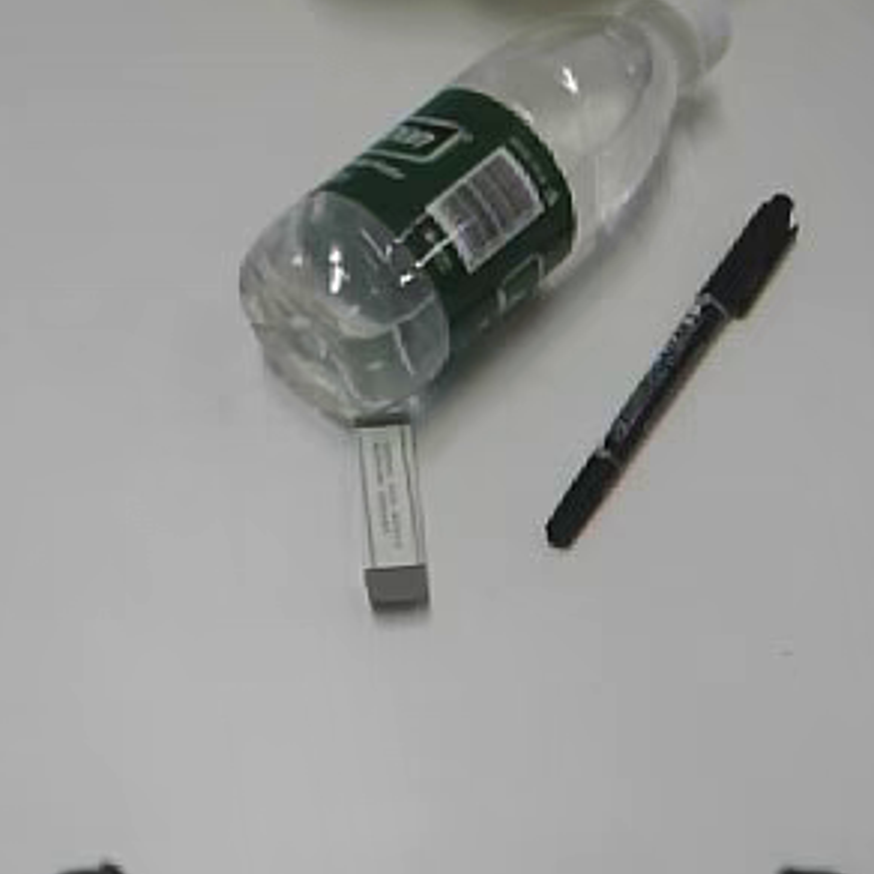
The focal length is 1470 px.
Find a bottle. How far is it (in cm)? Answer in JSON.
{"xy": [372, 282], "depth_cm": 35.9}
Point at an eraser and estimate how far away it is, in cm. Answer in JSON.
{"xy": [387, 447], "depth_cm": 38.8}
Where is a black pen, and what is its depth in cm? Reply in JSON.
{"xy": [764, 237], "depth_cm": 42.1}
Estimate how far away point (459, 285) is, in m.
0.365
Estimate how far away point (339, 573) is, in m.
0.379
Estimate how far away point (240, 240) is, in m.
0.442
